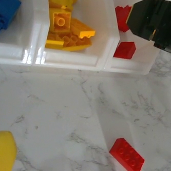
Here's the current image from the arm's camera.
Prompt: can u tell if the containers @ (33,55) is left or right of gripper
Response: left

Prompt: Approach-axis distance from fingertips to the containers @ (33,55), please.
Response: approximately 19 cm

